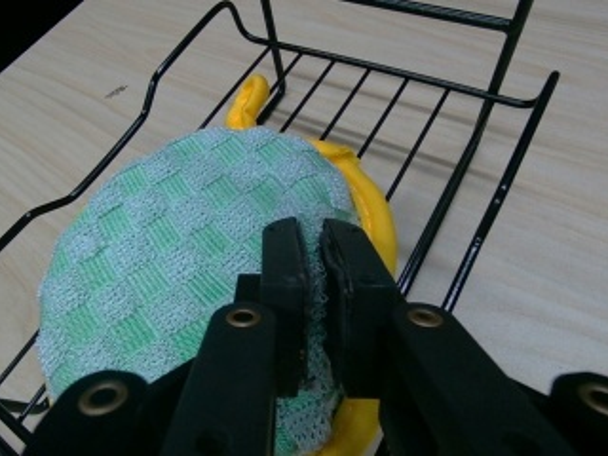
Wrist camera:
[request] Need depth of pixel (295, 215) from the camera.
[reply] Around 11.4 centimeters.
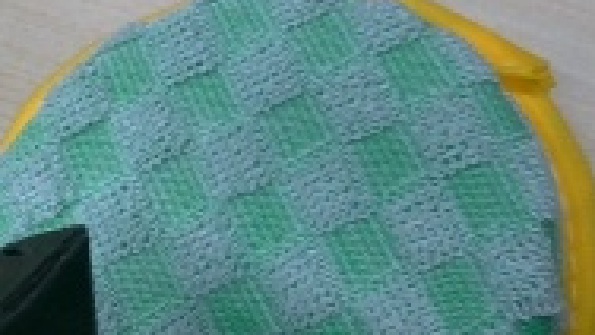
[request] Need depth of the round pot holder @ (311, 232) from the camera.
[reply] Around 10.9 centimeters.
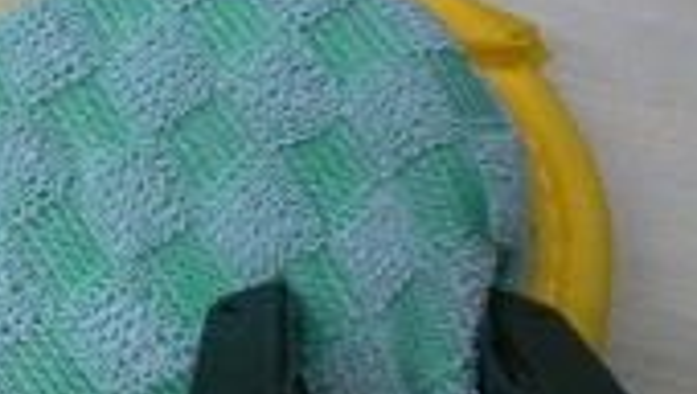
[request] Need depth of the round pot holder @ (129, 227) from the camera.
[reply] Around 10.8 centimeters.
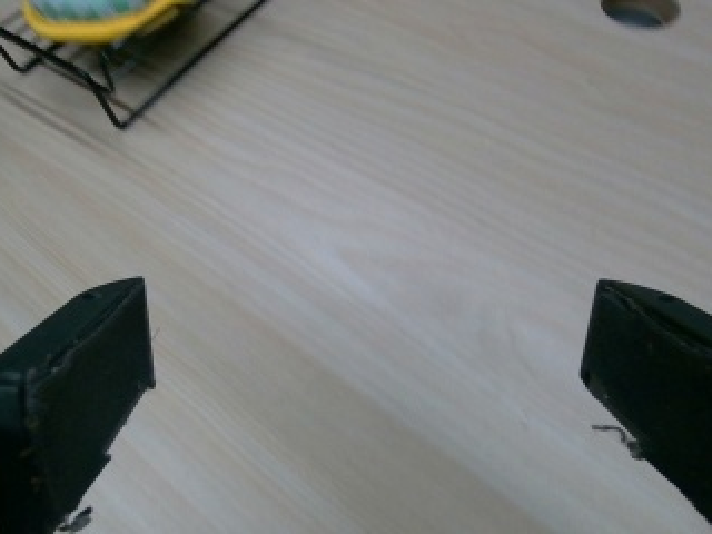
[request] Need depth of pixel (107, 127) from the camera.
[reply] Around 30.2 centimeters.
